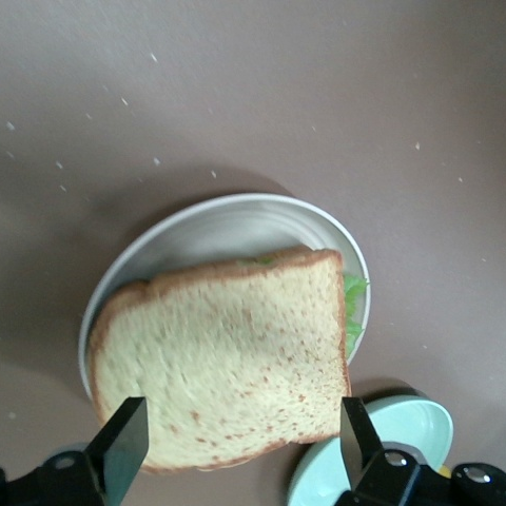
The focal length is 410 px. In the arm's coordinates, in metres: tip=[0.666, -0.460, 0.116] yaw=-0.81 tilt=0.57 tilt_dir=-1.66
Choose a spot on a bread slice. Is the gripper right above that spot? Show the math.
Bread slice: pixel (230, 347)
Going straight down, the gripper lands at: (193, 301)
Gap right in the picture ≈ 0.015 m
Gap up in the picture ≈ -0.026 m
Picture right, in the arm's axes = (cos(yaw), sin(yaw)) = (cos(-0.81), sin(-0.81)) = (0.689, -0.724)
Picture up, in the arm's axes = (-sin(yaw), cos(yaw)) = (0.724, 0.689)
Move = gap right × picture right + gap up × picture up = 0.015 × (0.689, -0.724) + (-0.026) × (0.724, 0.689) = (-0.008, -0.029) m
Goal = tip + move = (0.666, -0.460) + (-0.008, -0.029) = (0.658, -0.489) m
Distance to move = √((-0.008)² + (-0.029)²) = 0.030 m
Lined up (within 0.02 m)? 0.030 ≥ 0.02, so no
